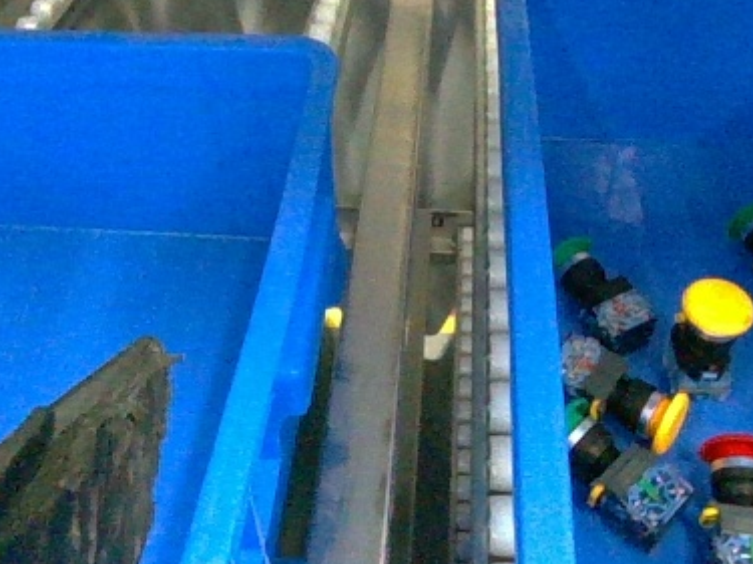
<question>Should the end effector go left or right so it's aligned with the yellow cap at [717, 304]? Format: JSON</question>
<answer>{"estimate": "right"}</answer>
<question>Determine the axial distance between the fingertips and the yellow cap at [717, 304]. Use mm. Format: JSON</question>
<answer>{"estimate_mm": 301}</answer>
